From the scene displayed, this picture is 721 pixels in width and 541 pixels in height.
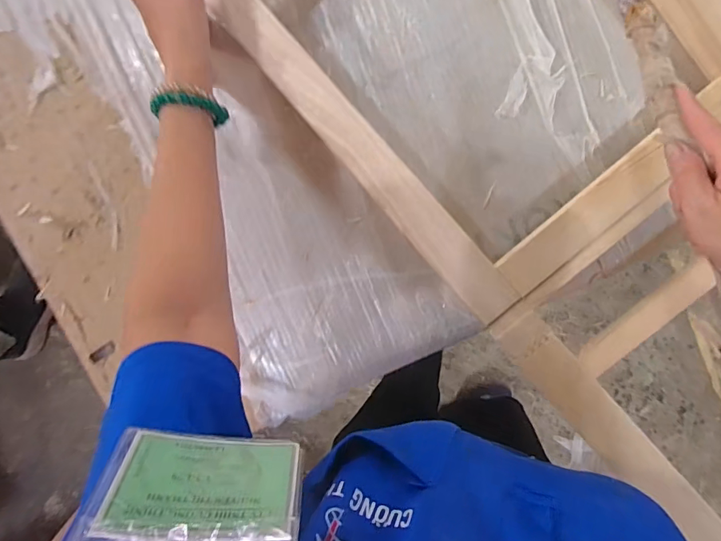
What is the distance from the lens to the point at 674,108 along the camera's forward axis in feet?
1.097

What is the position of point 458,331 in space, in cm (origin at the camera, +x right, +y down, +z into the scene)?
(11.0, 6.9, 50.2)

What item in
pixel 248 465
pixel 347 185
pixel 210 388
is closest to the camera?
pixel 248 465

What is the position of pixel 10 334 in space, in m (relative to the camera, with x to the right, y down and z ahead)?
(-0.848, 0.159, 1.198)

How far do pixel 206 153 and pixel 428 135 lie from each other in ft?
0.723

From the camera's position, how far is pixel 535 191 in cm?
47.5

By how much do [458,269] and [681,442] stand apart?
1163mm

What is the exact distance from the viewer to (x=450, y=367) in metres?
1.257

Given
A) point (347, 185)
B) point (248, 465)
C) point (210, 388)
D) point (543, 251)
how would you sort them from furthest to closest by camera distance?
point (347, 185) → point (543, 251) → point (210, 388) → point (248, 465)

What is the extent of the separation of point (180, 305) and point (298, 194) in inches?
7.85

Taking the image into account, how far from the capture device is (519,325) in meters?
0.453

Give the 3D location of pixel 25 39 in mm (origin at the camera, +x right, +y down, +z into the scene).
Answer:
(-345, -239, 516)

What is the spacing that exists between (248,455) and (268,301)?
260 millimetres

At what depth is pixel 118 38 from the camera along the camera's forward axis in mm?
504

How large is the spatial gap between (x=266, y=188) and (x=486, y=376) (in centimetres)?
93.2

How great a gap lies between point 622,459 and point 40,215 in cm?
65.8

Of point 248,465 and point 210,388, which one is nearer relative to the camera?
point 248,465

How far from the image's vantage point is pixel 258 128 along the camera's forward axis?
0.501m

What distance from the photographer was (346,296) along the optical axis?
511 millimetres

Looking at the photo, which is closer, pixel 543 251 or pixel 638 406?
pixel 543 251

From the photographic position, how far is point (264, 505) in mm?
242

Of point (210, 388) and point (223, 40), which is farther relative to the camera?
point (223, 40)

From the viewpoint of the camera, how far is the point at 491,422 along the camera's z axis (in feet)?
2.954
